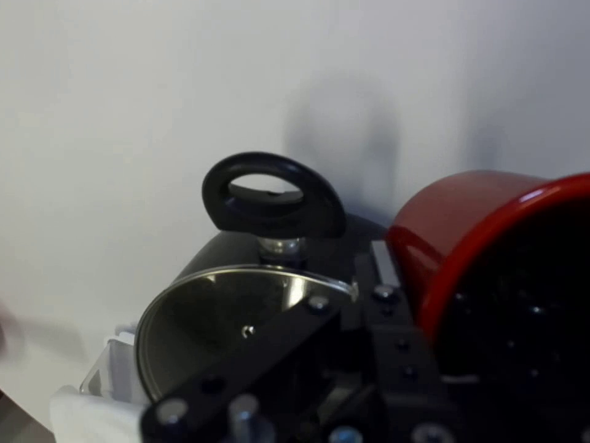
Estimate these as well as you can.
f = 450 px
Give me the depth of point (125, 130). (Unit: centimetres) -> Maybe 38 centimetres.
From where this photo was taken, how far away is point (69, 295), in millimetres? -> Its depth is about 533 millimetres.
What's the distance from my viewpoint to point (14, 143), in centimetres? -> The camera is 43 centimetres from point (14, 143).
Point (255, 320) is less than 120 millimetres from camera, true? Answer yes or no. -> no
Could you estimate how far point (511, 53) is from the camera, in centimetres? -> Roughly 27 centimetres from the viewpoint.
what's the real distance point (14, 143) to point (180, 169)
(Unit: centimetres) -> Around 17 centimetres, point to point.
